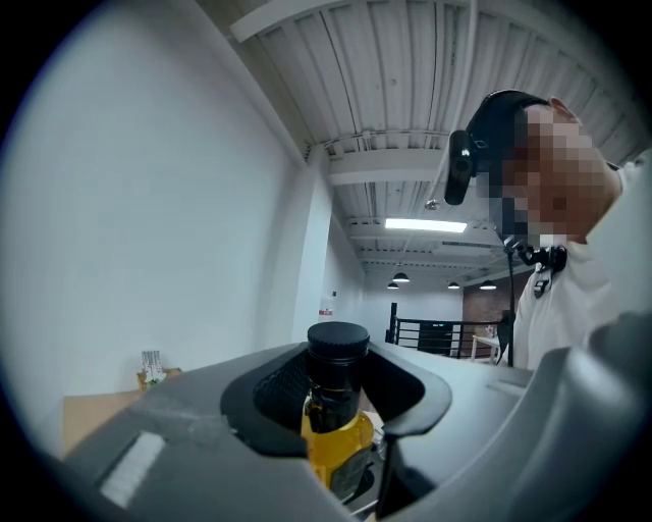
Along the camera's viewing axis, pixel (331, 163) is 169cm out.
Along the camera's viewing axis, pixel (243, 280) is 95cm out.
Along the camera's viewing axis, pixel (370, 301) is 488cm out.
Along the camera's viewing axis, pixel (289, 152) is 129cm out.
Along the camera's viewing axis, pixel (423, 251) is 414cm out.
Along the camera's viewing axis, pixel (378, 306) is 479cm out.
